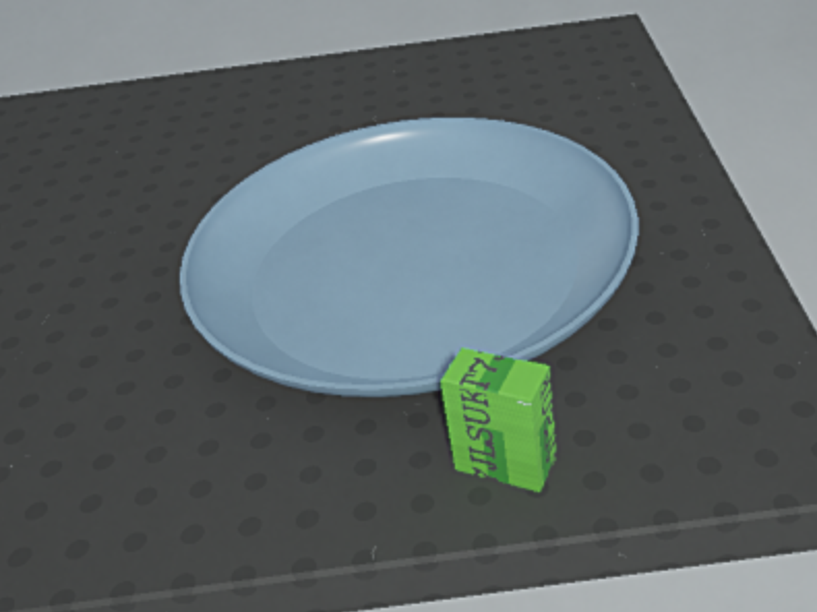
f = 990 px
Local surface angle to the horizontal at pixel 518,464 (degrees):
90
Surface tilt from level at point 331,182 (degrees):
30
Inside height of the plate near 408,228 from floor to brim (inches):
1
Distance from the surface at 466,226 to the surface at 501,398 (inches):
8
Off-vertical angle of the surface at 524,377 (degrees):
90
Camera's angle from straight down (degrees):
51
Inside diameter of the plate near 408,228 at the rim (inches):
10
